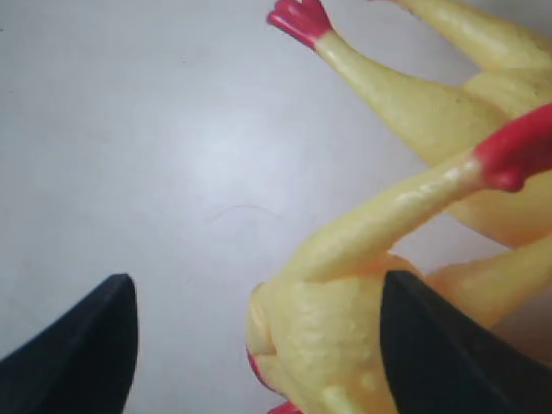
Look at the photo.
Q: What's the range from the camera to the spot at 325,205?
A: 33.4cm
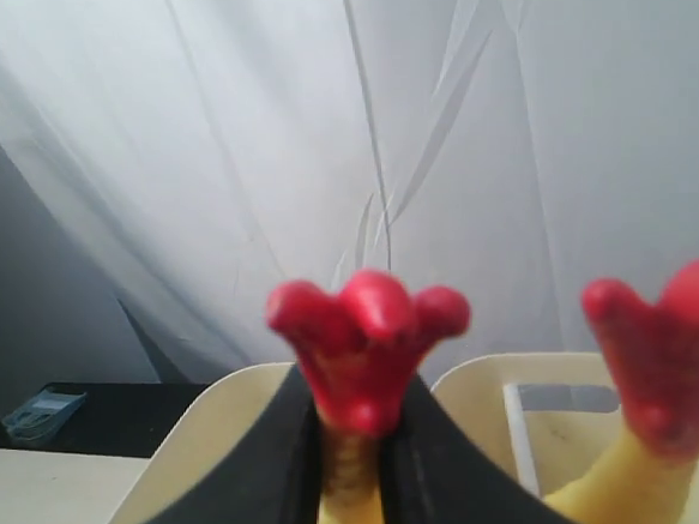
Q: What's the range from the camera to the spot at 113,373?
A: 111.7cm
